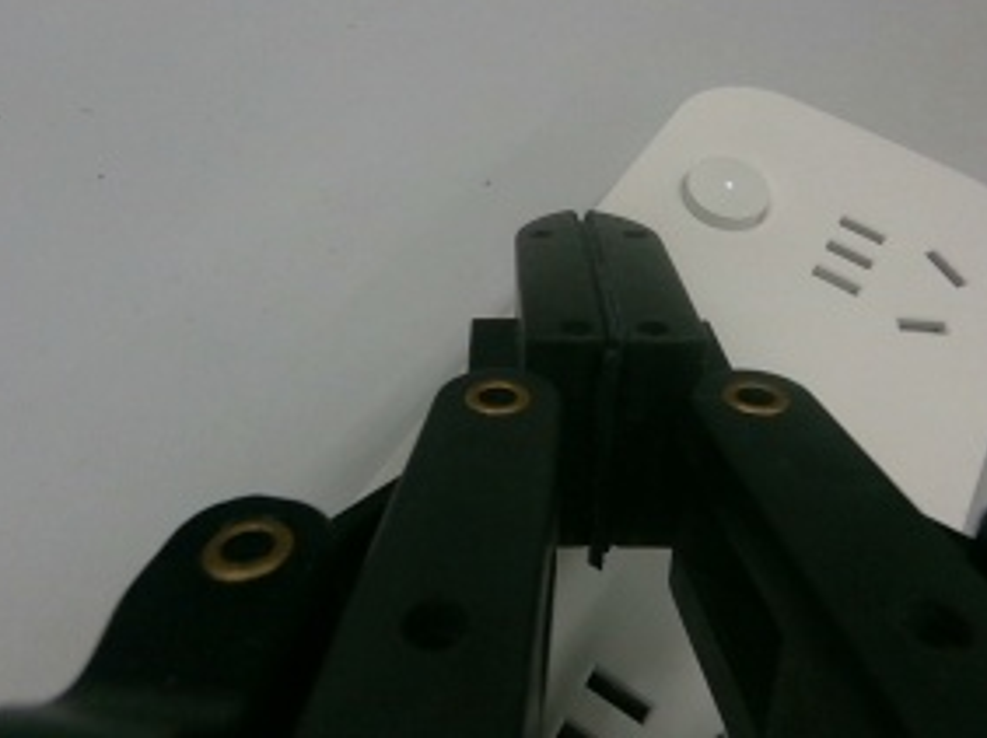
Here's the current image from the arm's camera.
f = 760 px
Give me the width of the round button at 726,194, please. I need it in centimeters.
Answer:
I'd estimate 1.4 cm.
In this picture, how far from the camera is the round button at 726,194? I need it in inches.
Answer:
Roughly 4.9 in from the viewpoint.
